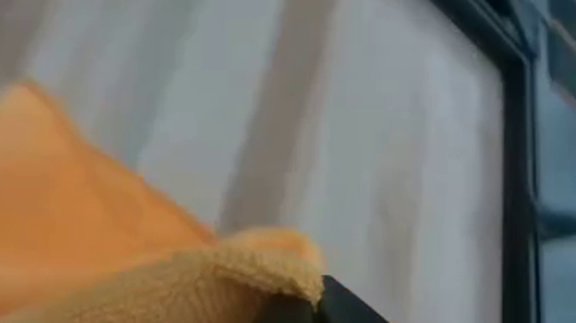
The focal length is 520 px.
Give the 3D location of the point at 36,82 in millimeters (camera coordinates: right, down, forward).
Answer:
(-95, -30, 191)

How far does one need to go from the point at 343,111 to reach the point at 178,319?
21.8 centimetres

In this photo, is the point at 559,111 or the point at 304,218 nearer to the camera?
the point at 304,218

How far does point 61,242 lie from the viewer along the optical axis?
17.3 centimetres

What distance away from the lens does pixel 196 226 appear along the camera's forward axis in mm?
214

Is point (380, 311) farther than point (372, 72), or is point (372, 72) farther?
point (372, 72)

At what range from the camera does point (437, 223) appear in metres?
0.337

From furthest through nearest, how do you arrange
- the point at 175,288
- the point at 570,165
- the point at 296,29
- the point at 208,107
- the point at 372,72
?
the point at 570,165 → the point at 372,72 → the point at 296,29 → the point at 208,107 → the point at 175,288

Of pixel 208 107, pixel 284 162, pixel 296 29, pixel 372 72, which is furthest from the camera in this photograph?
pixel 372 72

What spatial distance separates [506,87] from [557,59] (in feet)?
9.784

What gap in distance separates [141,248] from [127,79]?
0.242 ft

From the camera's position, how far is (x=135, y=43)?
0.744ft

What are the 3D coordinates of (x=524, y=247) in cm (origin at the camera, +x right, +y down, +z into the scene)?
(16.6, 6.1, 37.5)

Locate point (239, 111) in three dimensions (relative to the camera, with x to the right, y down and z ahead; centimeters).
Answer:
(-2.4, -2.4, 25.5)

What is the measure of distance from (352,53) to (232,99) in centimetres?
10.8

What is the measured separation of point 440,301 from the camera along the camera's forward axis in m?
0.314

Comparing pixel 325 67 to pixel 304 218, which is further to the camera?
pixel 325 67

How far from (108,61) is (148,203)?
0.207 ft

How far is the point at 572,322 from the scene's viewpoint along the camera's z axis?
7.448 feet

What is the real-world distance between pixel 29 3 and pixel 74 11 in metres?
0.018

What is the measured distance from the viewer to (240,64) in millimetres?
265

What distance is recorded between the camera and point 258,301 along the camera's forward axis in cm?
10.0

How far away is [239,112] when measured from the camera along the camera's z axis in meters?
0.255
